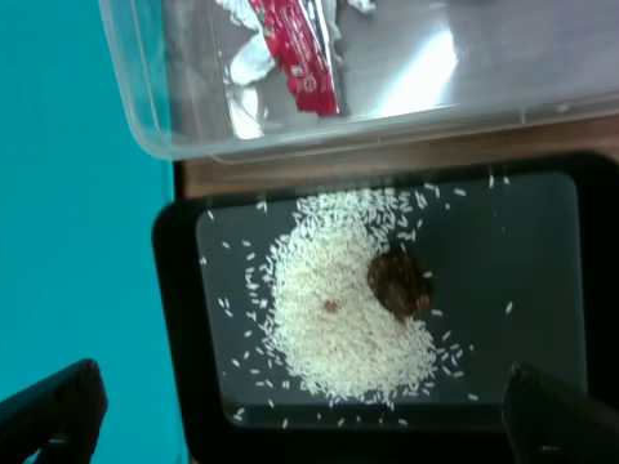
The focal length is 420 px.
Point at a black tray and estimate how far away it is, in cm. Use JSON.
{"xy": [535, 233], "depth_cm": 25.4}
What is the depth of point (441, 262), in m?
0.267
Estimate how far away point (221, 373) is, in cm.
31.4
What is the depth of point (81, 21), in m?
0.300
